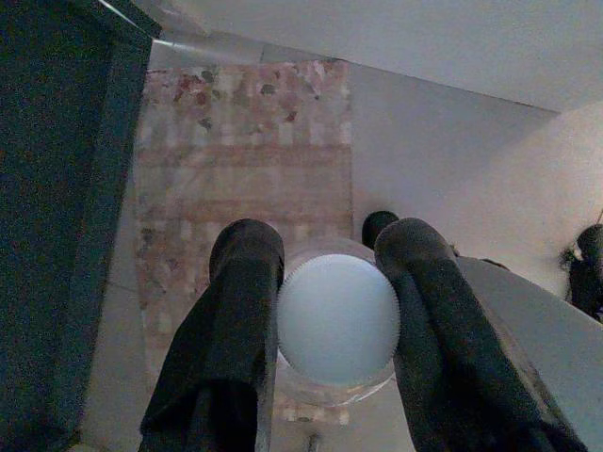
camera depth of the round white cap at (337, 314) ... 8.3 centimeters
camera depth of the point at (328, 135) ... 61.6 centimeters
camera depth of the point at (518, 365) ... 6.0 centimeters
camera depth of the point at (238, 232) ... 9.4 centimeters
